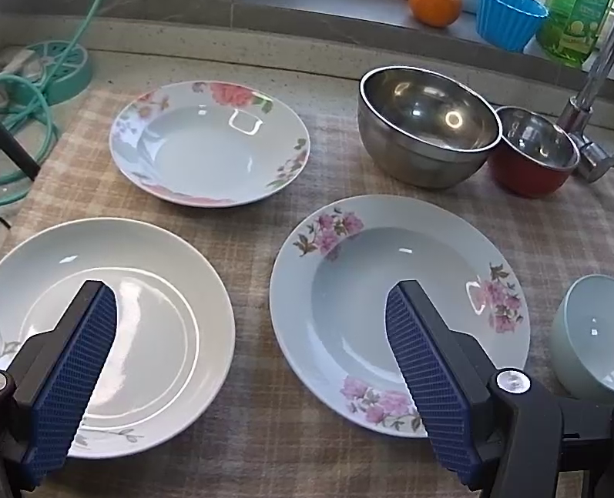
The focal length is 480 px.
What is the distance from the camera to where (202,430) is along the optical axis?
0.29m

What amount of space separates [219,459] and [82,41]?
57.0 centimetres

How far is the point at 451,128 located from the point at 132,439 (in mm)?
403

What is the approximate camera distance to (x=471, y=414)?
79 mm

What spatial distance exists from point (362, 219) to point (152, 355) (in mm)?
194

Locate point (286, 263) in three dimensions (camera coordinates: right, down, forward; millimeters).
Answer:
(-14, 11, 344)

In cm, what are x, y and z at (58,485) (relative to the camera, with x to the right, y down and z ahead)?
(-14.6, 15.6, 24.2)

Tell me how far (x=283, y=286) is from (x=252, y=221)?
0.279 feet

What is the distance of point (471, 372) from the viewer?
0.09 meters

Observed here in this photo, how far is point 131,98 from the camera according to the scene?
466 mm

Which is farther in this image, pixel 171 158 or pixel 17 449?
pixel 171 158

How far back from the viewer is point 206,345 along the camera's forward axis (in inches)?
12.08

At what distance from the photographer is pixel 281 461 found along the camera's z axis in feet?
0.93

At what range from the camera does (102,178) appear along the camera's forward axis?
392mm

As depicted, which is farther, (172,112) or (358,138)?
(358,138)

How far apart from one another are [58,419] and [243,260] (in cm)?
29.3

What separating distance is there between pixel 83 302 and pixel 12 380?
0.03 metres

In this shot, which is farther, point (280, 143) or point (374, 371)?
point (280, 143)

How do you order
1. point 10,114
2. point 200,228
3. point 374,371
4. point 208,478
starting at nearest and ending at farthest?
point 208,478 → point 374,371 → point 200,228 → point 10,114

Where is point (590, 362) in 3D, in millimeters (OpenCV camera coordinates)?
(231, 102, 332)

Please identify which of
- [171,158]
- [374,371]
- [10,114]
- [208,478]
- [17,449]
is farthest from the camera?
[10,114]

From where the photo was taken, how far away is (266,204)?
409 millimetres

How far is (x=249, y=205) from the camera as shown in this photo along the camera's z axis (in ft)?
1.32
